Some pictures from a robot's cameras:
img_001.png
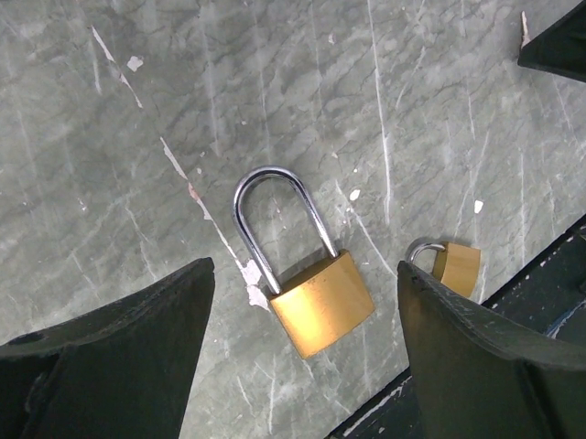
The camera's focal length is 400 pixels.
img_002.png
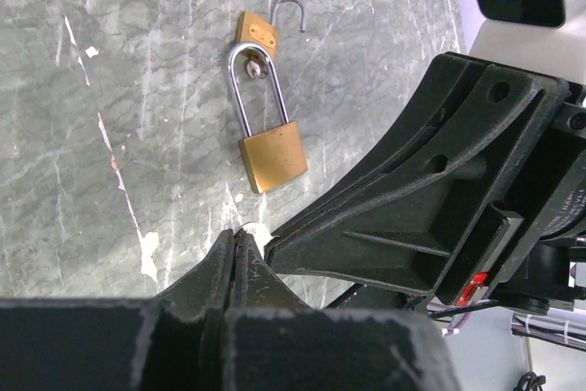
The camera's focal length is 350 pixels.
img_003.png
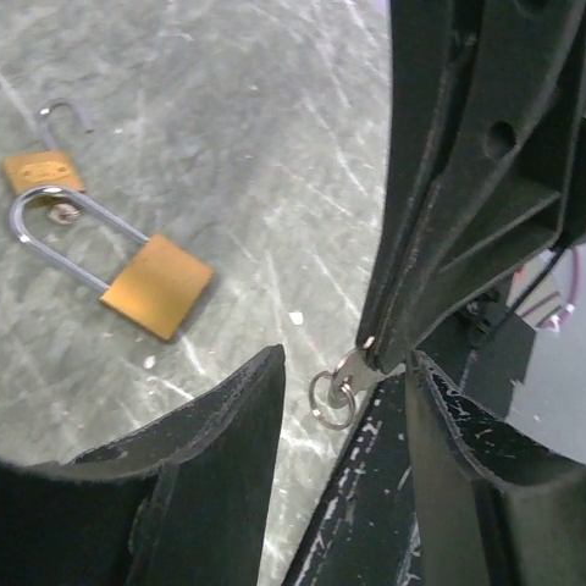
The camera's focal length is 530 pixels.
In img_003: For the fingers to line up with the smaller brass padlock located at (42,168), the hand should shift eight inches left.
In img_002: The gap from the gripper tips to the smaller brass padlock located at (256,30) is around eight inches.
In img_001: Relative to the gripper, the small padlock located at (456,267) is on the right.
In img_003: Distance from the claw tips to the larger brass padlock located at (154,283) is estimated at eight inches.
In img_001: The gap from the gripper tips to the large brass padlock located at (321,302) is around four inches.
